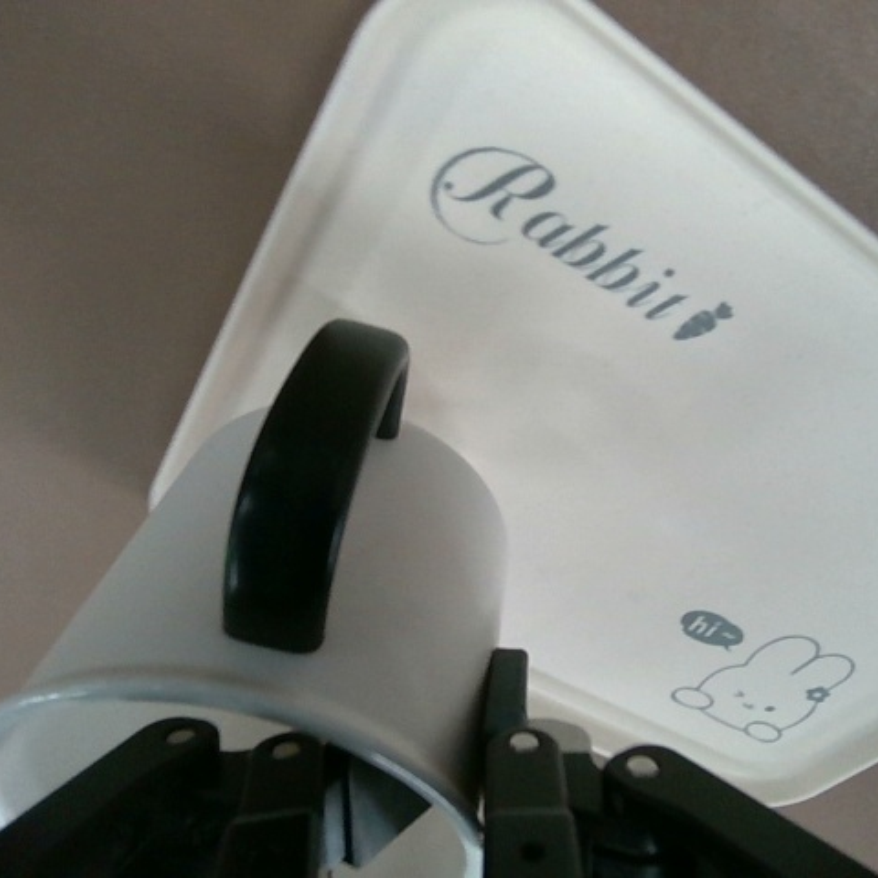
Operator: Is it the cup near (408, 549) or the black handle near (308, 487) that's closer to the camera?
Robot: It looks like the black handle is nearer.
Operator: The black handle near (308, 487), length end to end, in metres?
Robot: Roughly 0.06 metres.
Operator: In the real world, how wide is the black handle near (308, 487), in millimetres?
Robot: Looks like 16 millimetres.
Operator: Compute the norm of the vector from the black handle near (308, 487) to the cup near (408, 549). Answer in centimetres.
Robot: The distance is about 4 centimetres.
